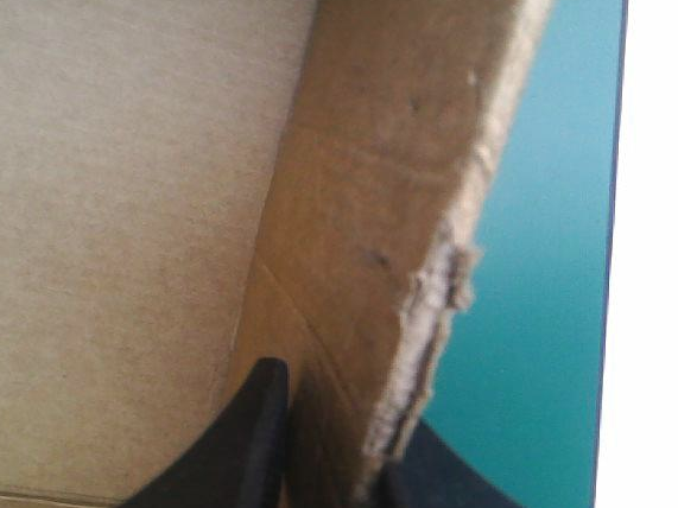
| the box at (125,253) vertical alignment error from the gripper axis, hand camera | 0.5 inches up. |
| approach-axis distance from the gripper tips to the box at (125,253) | 2.2 inches. |
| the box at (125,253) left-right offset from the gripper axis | 2.2 inches left. |
